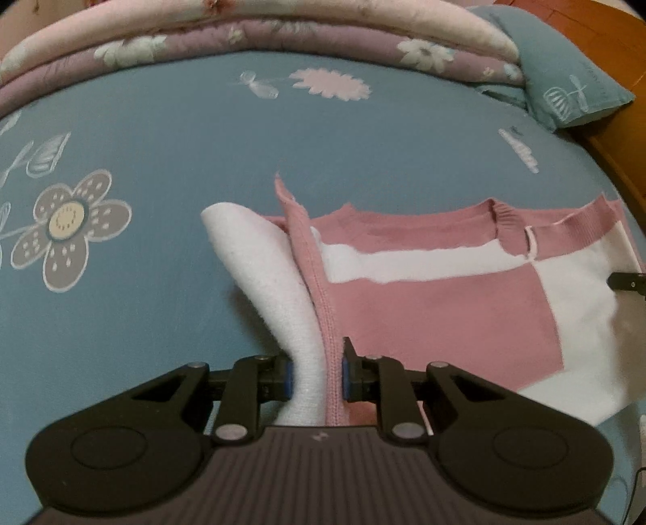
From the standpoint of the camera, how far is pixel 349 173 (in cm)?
32.9

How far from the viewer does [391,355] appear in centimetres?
20.2

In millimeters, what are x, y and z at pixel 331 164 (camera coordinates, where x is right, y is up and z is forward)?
(14, 125, 332)

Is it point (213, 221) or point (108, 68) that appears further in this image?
point (108, 68)

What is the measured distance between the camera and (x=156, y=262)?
23.4 centimetres

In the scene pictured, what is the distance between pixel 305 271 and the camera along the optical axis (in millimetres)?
142

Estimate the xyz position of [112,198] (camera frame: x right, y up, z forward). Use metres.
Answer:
(-0.224, 0.081, 0.264)

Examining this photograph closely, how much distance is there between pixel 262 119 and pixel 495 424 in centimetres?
41.3

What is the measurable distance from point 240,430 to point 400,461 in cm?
3.6

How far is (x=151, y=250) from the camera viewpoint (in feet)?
0.784

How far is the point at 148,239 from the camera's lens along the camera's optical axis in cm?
24.5

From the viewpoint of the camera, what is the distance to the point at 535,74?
0.561m

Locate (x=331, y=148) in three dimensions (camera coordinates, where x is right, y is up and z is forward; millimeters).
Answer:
(15, 154, 351)

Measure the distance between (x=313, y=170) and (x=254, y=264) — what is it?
21.7 cm

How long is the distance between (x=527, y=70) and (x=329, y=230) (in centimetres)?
88.6

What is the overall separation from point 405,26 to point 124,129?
2.110ft

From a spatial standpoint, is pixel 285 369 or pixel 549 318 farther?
pixel 549 318

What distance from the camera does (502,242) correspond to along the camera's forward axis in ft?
0.953

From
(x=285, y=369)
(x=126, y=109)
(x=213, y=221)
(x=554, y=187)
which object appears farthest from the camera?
(x=554, y=187)

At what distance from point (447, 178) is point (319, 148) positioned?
0.560 feet

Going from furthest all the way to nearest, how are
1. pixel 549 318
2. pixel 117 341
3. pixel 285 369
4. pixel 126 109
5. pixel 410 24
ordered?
pixel 410 24 → pixel 126 109 → pixel 549 318 → pixel 117 341 → pixel 285 369

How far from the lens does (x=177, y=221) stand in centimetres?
26.0

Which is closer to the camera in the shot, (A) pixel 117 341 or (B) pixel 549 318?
(A) pixel 117 341
